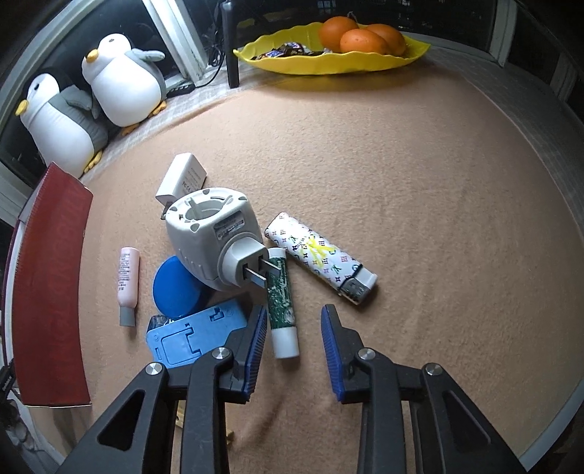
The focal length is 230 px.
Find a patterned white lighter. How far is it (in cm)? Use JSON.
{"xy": [321, 259], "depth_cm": 14.5}
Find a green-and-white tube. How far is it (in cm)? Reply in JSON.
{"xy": [281, 306], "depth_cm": 13.5}
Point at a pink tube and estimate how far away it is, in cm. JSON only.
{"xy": [128, 281], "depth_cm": 16.0}
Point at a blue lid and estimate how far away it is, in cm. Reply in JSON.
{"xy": [177, 288], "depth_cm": 15.2}
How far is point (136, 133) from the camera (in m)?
0.29
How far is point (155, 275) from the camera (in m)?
0.16
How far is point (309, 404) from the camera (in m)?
0.12
